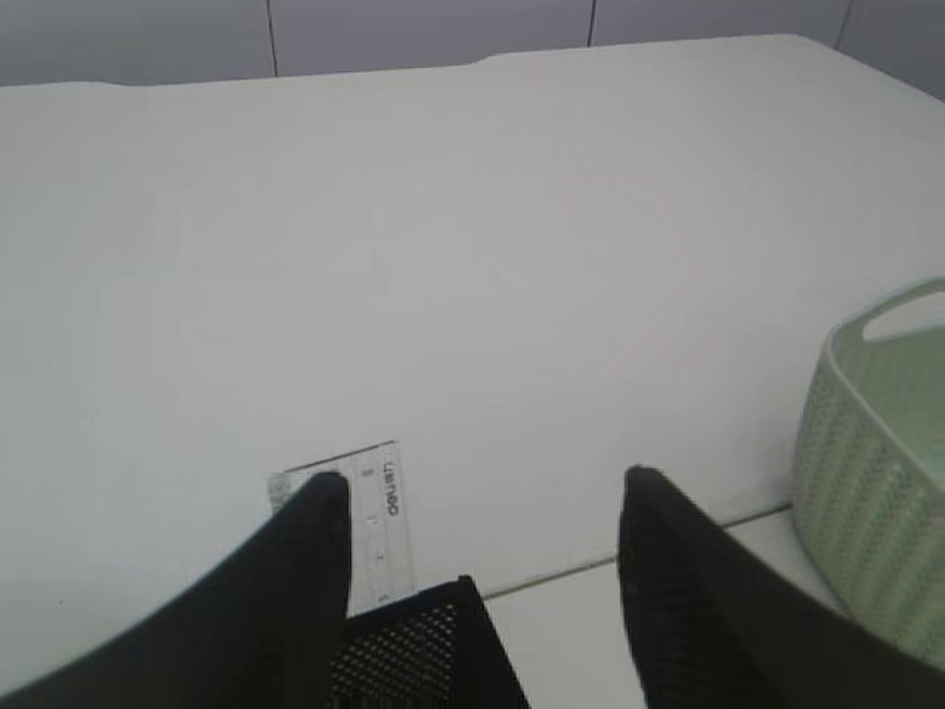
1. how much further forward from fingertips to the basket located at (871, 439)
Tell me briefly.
0.117 m ahead.
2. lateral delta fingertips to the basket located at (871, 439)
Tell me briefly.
0.131 m right.
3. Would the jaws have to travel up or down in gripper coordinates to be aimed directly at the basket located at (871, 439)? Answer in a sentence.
Move down.
